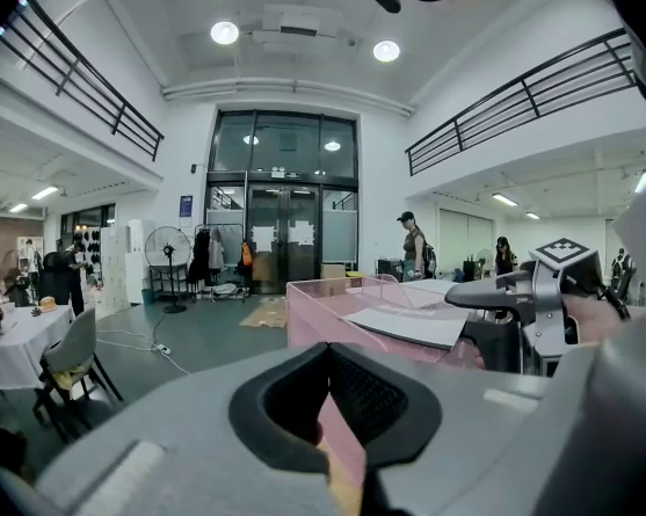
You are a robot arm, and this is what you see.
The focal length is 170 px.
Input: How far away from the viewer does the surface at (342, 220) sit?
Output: The depth is 3.90 m.
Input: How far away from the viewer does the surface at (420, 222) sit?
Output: The depth is 4.00 m.
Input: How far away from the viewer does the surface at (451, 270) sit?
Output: The depth is 4.33 m.
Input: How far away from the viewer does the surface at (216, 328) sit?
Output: The depth is 1.98 m.
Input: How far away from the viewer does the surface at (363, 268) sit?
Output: The depth is 3.84 m.
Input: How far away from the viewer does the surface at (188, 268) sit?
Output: The depth is 2.93 m.
